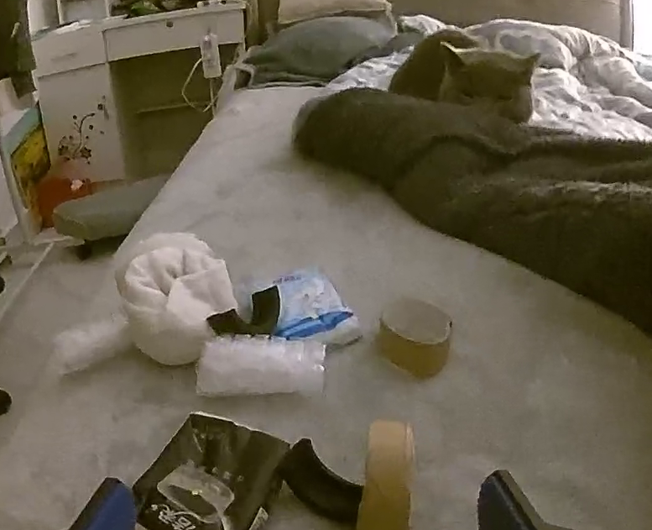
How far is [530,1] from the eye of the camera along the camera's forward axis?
5.491ft

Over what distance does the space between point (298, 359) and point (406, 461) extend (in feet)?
0.326

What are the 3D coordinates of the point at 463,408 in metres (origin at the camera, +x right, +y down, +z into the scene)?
(0.075, 0.075, 0.262)

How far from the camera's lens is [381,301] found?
359mm

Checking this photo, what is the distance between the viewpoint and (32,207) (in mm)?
1554

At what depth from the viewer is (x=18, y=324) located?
44.04 inches

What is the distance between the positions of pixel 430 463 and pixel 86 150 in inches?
71.80

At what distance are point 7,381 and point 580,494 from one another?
43.09 inches

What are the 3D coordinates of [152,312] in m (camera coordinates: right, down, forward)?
(-0.097, 0.025, 0.276)

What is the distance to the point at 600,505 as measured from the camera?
197 mm

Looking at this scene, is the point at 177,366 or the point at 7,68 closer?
the point at 177,366

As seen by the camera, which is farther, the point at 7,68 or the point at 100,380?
the point at 7,68

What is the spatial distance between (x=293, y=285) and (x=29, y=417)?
192mm

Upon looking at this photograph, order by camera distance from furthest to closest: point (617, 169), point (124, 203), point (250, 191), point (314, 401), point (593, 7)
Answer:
1. point (593, 7)
2. point (124, 203)
3. point (250, 191)
4. point (617, 169)
5. point (314, 401)

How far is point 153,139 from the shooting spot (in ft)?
6.248

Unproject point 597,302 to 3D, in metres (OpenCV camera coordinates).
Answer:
(0.198, 0.022, 0.339)

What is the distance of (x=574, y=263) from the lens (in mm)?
347

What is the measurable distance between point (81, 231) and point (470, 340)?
1.339 meters

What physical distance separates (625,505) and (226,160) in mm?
623

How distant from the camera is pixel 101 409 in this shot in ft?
0.885

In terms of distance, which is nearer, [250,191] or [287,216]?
[287,216]

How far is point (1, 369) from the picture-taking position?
0.968 meters

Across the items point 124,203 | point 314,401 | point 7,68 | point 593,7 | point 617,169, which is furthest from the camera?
point 593,7
